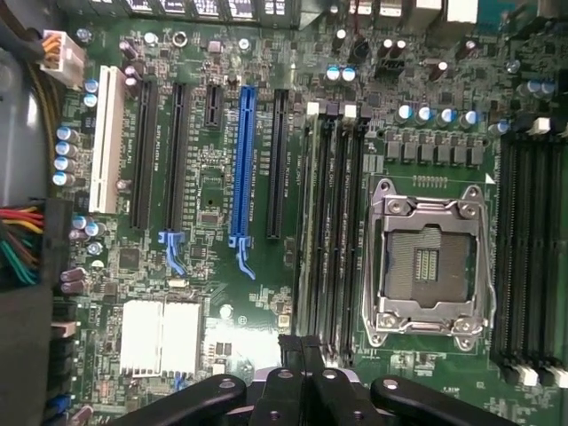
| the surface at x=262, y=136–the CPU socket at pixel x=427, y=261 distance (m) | 0.127 |
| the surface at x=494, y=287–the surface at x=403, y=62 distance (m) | 0.149 |
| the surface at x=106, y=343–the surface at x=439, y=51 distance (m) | 0.276 |
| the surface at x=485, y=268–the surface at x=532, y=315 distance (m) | 0.041 |
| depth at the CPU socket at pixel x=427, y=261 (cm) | 21.3 |
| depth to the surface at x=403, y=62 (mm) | 208 |
